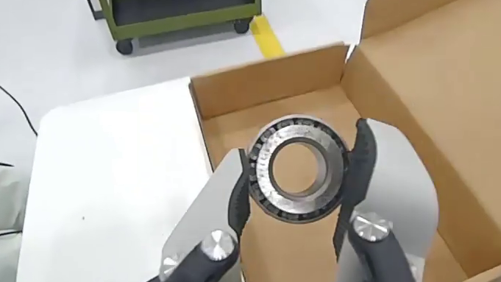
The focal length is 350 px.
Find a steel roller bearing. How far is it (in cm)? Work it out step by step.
Location: (317, 201)
Opposite edges: (298, 115), (298, 222)
Span in the image = 222 − 115 = 107 px
Physical span ≈ 3.8 cm
Distance from the camera = focal length × physical span / span in the image = 350 × 3.8 / 107 = 12.4 cm
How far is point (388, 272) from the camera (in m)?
0.08
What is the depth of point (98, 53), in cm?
150.8
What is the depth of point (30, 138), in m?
1.22
